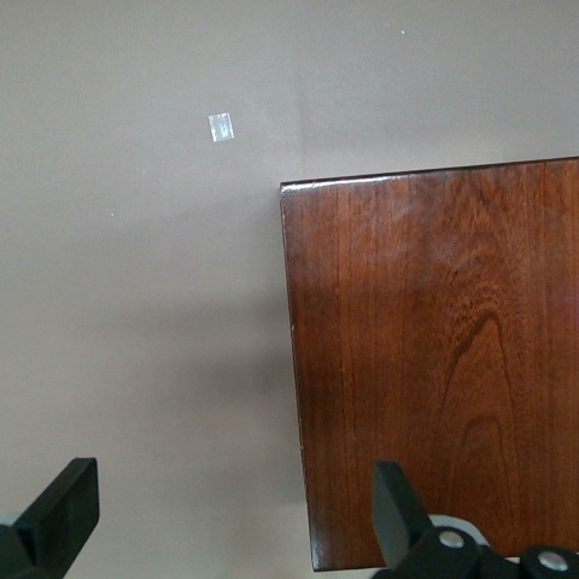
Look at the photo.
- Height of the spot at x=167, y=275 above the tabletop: 0 in
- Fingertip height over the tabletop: 17 in
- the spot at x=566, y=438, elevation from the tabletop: 8 in
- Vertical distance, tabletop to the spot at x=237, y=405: 0 in
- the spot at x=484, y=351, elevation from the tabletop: 8 in
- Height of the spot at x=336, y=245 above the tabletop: 8 in
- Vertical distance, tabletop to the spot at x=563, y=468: 8 in
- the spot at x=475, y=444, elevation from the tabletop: 8 in
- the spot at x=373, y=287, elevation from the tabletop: 8 in
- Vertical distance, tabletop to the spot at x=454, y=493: 8 in
